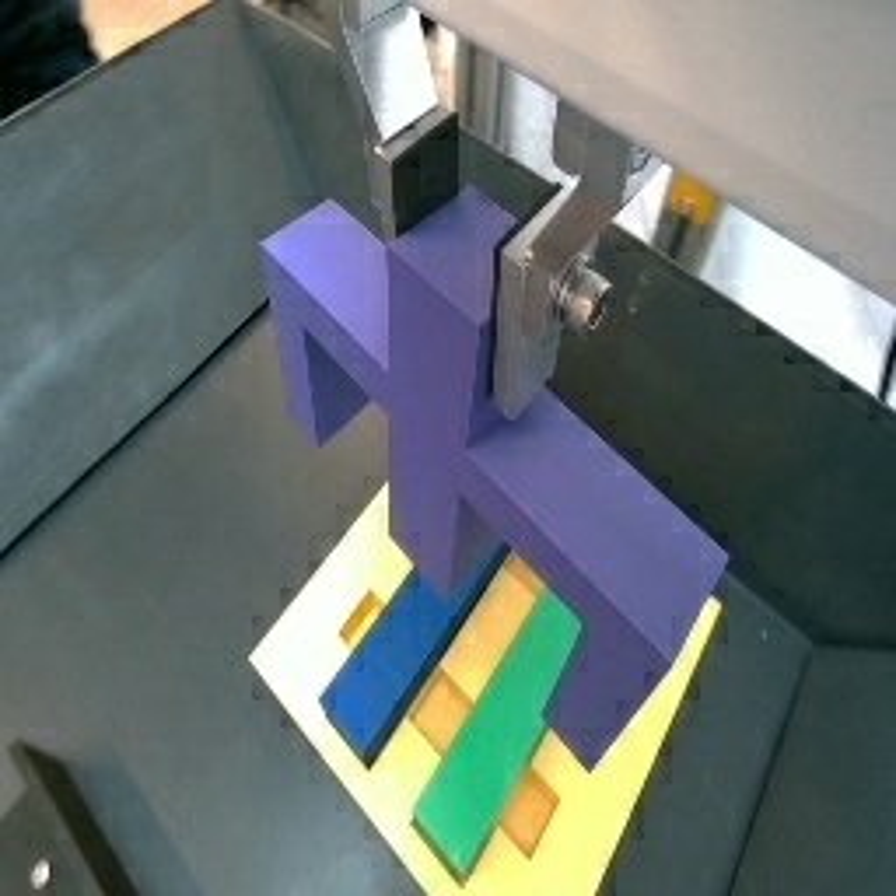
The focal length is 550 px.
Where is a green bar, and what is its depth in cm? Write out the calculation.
Pixel: (463, 803)
Edges: (470, 717), (532, 749)
Size in the image = √((532 - 470)² + (749 - 717)²) = 70 px
Actual size ≈ 3.8 cm
Depth = focal length · actual size / size in the image = 550 · 3.8 / 70 = 29.9 cm
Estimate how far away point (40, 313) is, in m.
0.459
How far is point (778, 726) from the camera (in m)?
0.397
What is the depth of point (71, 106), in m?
0.481
